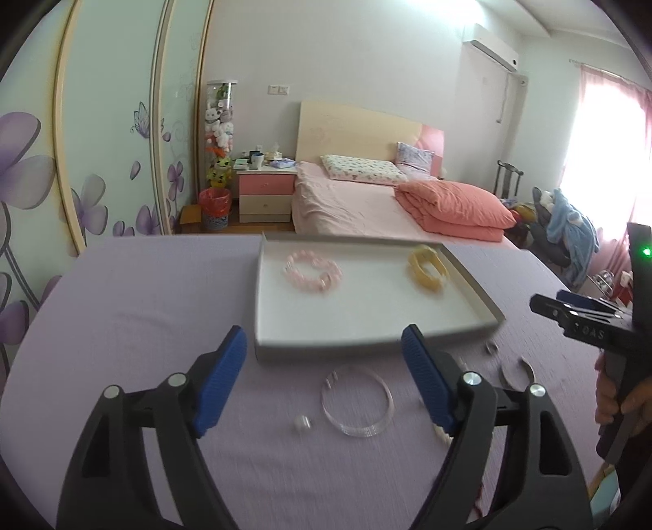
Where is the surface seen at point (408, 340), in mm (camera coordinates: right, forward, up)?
(37, 102, -32)

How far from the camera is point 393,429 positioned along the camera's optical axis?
19.0cm

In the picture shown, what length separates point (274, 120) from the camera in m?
1.857

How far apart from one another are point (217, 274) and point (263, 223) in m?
1.743

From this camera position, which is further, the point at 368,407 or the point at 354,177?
the point at 354,177

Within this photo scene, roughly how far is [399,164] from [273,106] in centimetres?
125.4

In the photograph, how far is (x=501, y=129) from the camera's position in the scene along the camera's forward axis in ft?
7.302

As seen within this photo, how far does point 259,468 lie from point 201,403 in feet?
0.479

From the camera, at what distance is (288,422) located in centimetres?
18.6

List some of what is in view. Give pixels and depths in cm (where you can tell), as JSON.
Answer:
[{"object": "pink beaded bracelet", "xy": [313, 272]}, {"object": "lilac-clothed tabletop", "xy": [135, 318], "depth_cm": 23.9}, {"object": "pale yellow rubber wristwatch", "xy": [428, 269]}, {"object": "shallow white rectangular tray", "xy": [367, 347], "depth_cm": 23.8}]

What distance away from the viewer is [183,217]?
1519 mm

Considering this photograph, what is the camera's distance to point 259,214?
1974 mm

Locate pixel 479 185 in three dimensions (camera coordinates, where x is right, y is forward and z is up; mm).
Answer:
(1981, 2651, 1032)

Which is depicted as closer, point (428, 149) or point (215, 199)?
point (215, 199)

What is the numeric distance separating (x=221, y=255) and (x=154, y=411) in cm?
34.3

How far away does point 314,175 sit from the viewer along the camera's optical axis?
1.813 meters

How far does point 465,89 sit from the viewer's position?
1.895 meters
